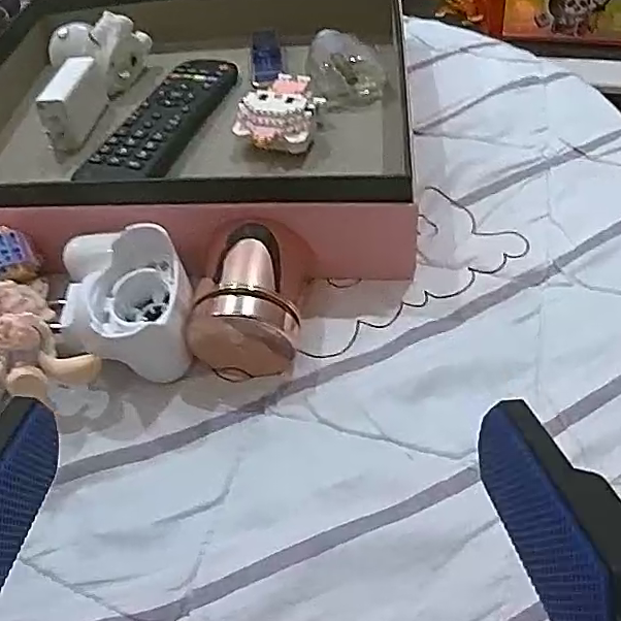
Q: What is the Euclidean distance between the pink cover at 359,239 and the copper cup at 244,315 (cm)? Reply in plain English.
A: The 3D distance between the pink cover at 359,239 and the copper cup at 244,315 comes to 6.6 centimeters.
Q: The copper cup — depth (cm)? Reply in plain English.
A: From the lens, the copper cup is about 24.3 centimeters away.
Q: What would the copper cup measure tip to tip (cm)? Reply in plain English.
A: A ruler laid along the copper cup would read about 6.7 centimeters.
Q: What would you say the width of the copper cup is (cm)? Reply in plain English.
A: The true width of the copper cup is 4.2 centimeters.
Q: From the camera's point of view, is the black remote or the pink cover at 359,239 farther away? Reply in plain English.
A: Between the pink cover at 359,239 and the black remote, the object deeper in the scene is the black remote.
